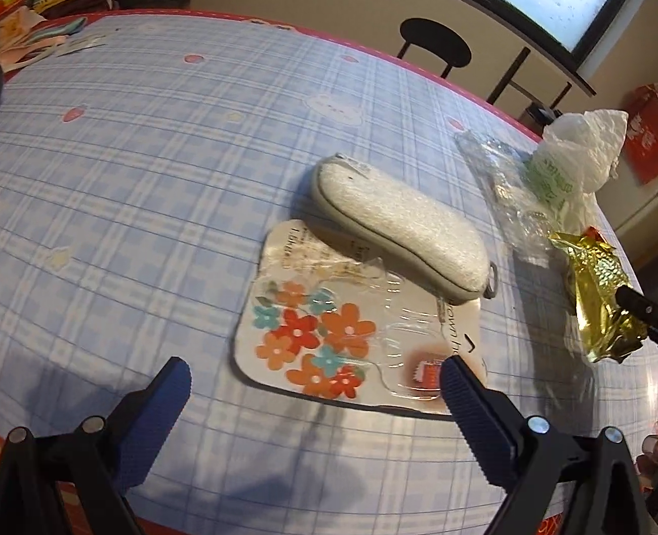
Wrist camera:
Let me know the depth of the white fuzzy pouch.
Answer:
About 0.197 m.
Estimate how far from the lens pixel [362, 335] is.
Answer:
The depth is 0.179 m.
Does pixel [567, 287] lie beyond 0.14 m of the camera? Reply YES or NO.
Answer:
YES
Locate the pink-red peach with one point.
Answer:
The camera can't see the pink-red peach from here.
